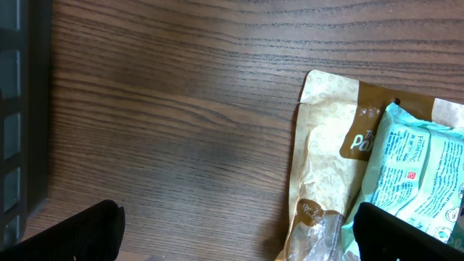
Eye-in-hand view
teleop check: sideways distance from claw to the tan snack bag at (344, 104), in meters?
Best guess: 0.090 meters to the right.
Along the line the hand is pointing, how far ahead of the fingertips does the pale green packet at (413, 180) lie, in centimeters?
Roughly 7.0 centimeters.
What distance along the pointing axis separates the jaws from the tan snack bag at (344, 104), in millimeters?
Roughly 107 millimeters.
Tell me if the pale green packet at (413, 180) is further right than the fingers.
Yes
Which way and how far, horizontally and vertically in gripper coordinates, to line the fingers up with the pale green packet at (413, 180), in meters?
You'd move 0.136 meters to the right and 0.038 meters down.
